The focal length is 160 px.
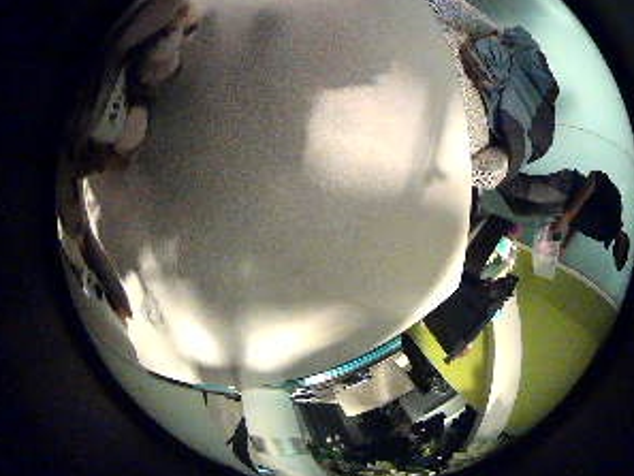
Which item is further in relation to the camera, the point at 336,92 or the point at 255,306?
the point at 255,306

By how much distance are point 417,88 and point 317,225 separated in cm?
9.1

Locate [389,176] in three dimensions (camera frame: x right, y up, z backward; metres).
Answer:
(0.036, 0.030, -0.071)

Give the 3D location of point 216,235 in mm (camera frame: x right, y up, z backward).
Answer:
(-46, -1, -70)

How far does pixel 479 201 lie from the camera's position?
1129 millimetres

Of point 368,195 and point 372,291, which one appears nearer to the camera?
point 368,195

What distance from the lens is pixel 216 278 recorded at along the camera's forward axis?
8.0cm

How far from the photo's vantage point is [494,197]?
961 mm

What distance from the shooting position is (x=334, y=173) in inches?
2.60

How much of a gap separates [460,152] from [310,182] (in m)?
0.106

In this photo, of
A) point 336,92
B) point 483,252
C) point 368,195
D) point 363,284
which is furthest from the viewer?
point 483,252

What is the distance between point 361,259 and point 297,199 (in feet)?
0.166

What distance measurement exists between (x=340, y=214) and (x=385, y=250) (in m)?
0.040

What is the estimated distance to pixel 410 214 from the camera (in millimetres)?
85

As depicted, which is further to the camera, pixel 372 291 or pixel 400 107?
pixel 372 291

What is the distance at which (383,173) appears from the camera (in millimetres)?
70

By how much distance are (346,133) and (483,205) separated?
2.046 meters

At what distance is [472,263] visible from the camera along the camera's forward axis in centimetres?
56.2

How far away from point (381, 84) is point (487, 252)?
2.988 ft

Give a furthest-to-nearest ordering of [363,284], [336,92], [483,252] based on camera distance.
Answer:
[483,252] > [363,284] > [336,92]

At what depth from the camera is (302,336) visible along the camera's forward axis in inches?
4.56

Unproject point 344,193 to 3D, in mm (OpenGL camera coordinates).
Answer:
(13, 20, -71)

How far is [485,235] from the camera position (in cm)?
54.7
